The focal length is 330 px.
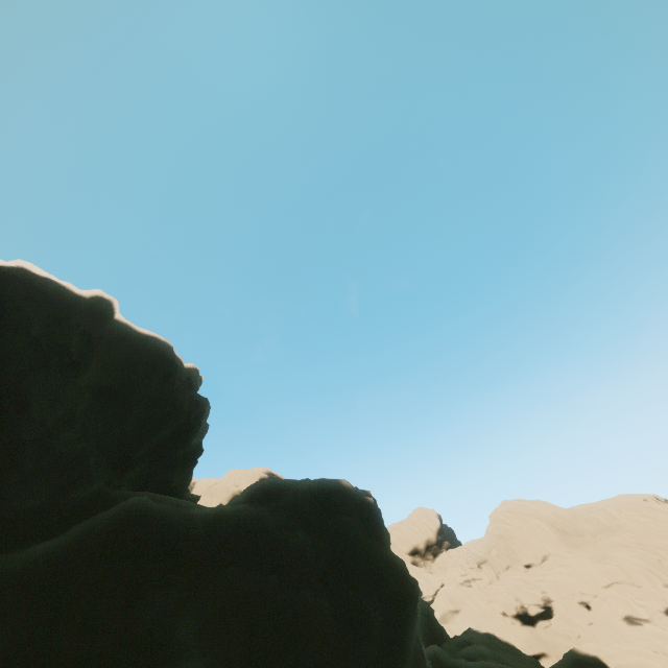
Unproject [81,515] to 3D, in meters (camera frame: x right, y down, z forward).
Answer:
(-15.65, 11.24, 20.73)

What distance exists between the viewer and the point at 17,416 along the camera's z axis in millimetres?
20625

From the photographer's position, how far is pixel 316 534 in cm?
1948

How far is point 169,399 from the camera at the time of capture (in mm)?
32812

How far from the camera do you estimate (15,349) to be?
851 inches

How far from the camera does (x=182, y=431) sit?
104 ft

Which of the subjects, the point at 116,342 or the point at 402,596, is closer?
the point at 402,596

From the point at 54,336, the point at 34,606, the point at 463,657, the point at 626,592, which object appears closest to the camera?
the point at 34,606

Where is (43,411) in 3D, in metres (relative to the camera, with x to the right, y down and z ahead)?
(-19.83, 5.30, 22.78)

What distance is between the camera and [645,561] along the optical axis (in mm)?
45188

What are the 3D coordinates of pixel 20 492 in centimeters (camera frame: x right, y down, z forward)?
(-1844, 930, 1964)

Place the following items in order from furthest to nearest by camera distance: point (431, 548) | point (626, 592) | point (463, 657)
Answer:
point (431, 548) > point (626, 592) > point (463, 657)

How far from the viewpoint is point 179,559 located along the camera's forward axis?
17.5 metres

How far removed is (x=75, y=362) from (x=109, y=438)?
6.68m

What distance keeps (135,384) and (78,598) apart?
18.4m

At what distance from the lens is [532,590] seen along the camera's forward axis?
2035 inches

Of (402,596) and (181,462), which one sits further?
(181,462)

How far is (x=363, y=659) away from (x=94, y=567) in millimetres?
13378

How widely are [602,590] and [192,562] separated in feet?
190

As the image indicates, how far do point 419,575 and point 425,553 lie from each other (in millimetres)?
8549

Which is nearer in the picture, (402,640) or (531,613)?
(402,640)

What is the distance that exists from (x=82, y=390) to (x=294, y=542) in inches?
820

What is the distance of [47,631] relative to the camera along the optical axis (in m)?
13.8
